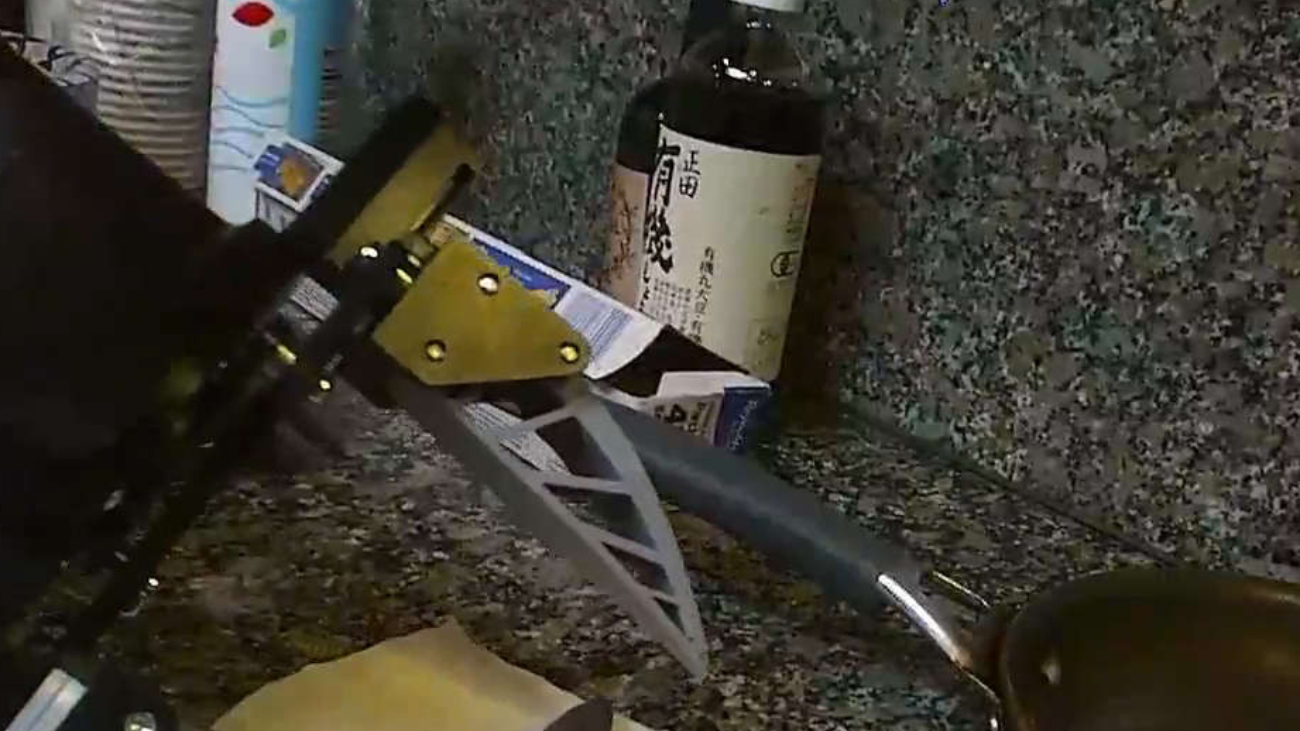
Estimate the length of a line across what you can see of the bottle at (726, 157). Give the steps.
Actual span ≈ 6.6 cm
Opposite edges: (657, 148), (818, 169)
Span in the image = √((818 - 657)² + (169 - 148)²) = 162 px
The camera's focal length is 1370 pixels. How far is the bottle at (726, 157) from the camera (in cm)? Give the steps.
Distance from the camera = focal length · actual span / span in the image = 1370 · 6.6 / 162 = 55.8 cm
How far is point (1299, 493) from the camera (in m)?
0.522
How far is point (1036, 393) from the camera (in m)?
0.595
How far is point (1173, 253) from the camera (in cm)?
54.1
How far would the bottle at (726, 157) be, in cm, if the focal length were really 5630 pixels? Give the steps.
Distance from the camera = focal length · actual span / span in the image = 5630 · 6.6 / 162 = 229.4 cm
